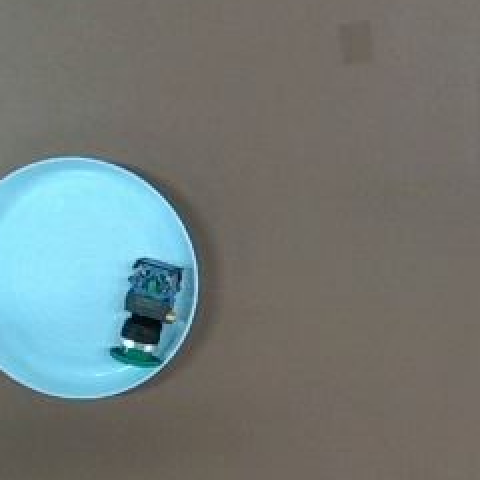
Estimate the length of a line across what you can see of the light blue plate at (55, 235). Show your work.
Actual size ≈ 18.3 cm
Opposite edges: (76, 159), (76, 397)
Apparent size = 397 − 159 = 238 px
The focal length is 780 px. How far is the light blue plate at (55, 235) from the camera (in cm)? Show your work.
Depth = focal length × actual size ÷ apparent size = 780 × 18.3 ÷ 238 = 60.0 cm
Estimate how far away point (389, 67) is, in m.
0.58
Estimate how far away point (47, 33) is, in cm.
57.7
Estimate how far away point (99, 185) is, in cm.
58.9
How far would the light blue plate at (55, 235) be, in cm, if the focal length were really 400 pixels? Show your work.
Depth = focal length × actual size ÷ apparent size = 400 × 18.3 ÷ 238 = 30.8 cm
